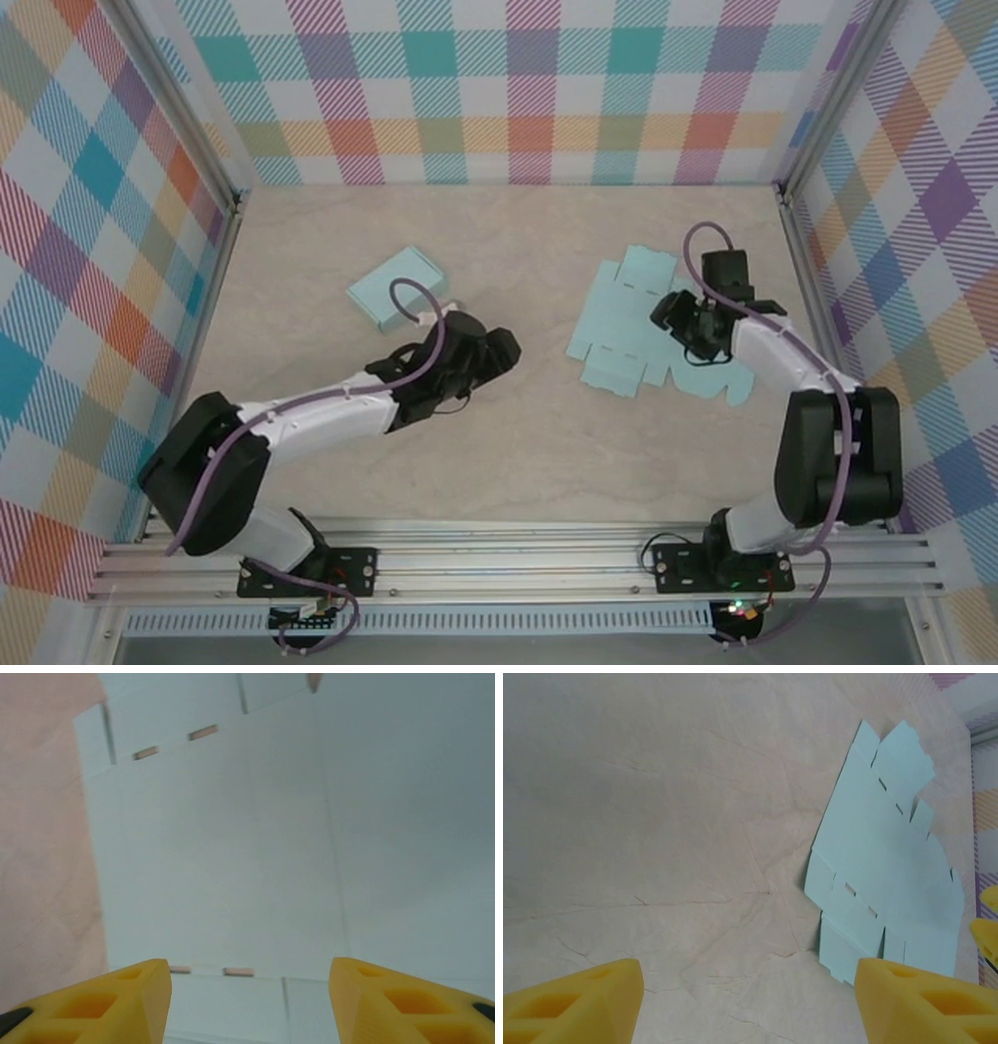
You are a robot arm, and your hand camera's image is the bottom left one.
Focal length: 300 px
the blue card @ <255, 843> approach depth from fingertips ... 91 millimetres
